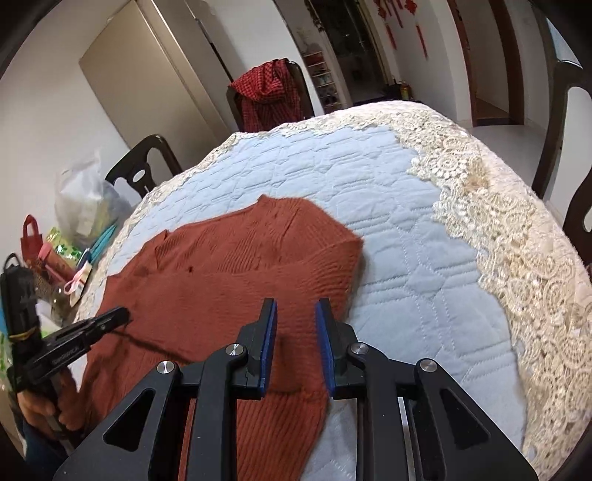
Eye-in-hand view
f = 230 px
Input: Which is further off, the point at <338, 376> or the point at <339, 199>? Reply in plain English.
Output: Between the point at <339, 199> and the point at <338, 376>, the one that lies farther from the camera is the point at <339, 199>.
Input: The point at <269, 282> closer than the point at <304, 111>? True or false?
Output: True
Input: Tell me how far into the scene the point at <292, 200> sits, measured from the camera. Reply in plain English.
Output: The scene depth at the point at <292, 200> is 0.22 m.
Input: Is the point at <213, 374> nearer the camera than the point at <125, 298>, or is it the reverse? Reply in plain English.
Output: Between the point at <125, 298> and the point at <213, 374>, the nearer to the camera turns out to be the point at <213, 374>.
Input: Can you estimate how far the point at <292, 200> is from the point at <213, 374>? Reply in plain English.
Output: A string stretched from the point at <213, 374> to the point at <292, 200> would measure 0.18 m.
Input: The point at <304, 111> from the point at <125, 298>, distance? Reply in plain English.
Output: The distance of the point at <304, 111> from the point at <125, 298> is about 0.91 m.
